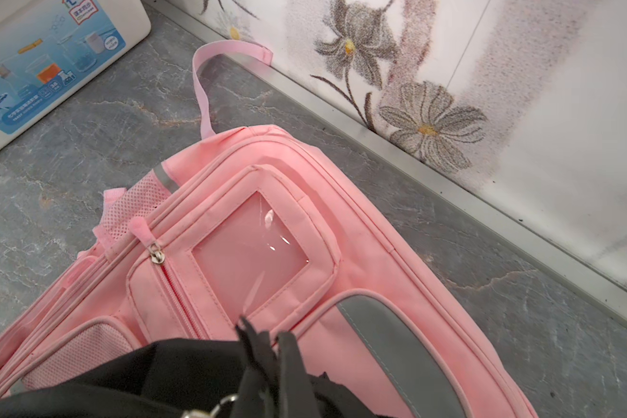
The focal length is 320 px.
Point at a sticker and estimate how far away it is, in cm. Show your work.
Pixel: (5, 81)
Opposite edges: (3, 27), (57, 99)
Size in pixels = sqrt((57 - 3)^2 + (99 - 27)^2) = 90 px
Real size: about 10.0 cm
Distance from the camera = focal length * real size / size in pixels = 320 * 10.0 / 90 = 35.6 cm
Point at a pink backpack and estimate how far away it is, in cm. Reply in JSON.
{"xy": [244, 230], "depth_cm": 26.0}
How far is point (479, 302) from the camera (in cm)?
26.9
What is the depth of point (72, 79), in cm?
42.3
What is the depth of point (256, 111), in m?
0.391
